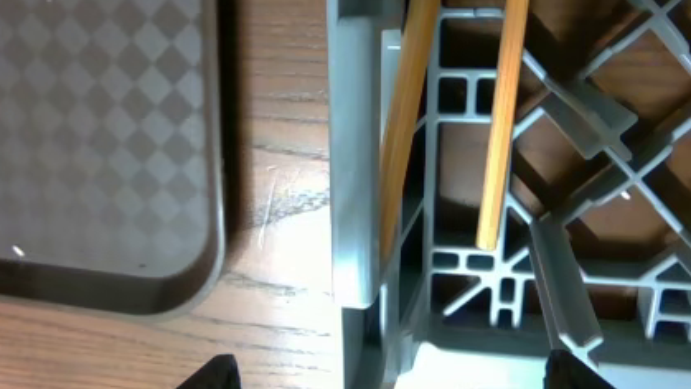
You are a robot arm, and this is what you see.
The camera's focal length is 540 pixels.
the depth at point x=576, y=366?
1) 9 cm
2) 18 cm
1
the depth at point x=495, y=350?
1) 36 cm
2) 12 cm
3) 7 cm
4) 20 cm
4
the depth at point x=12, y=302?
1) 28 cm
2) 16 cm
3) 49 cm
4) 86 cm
1
